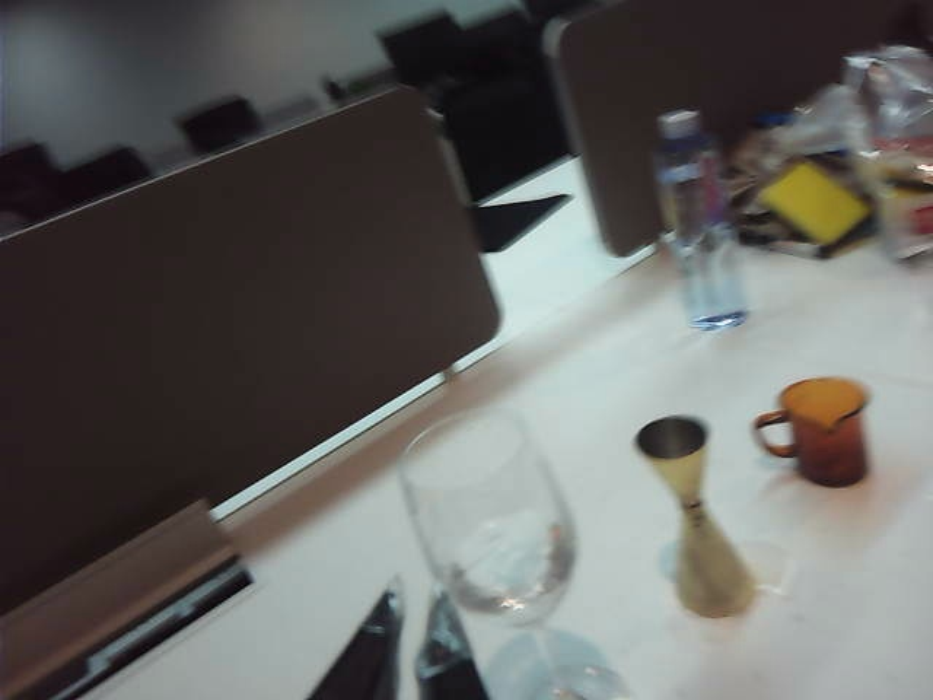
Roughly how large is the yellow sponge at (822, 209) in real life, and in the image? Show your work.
True size: about 10.4 cm
Edge pixels: (780, 176), (849, 231)
Size in the image = sqrt((849 - 780)^2 + (231 - 176)^2) = 88 px
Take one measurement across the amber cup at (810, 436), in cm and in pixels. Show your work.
True size: about 7.8 cm
Edge pixels: (810, 379), (810, 480)
Size in the image = 480 - 379 = 101 px
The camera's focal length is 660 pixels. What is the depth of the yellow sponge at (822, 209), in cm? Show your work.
Depth = focal length * true size / size in the image = 660 * 10.4 / 88 = 78.0 cm
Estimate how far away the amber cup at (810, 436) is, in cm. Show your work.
Depth = focal length * true size / size in the image = 660 * 7.8 / 101 = 51.0 cm
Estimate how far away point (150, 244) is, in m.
0.59
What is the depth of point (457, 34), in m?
3.18
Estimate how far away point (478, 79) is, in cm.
305.4
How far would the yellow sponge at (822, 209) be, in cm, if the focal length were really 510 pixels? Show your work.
Depth = focal length * true size / size in the image = 510 * 10.4 / 88 = 60.3 cm
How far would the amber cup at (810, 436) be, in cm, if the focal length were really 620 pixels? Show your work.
Depth = focal length * true size / size in the image = 620 * 7.8 / 101 = 47.9 cm
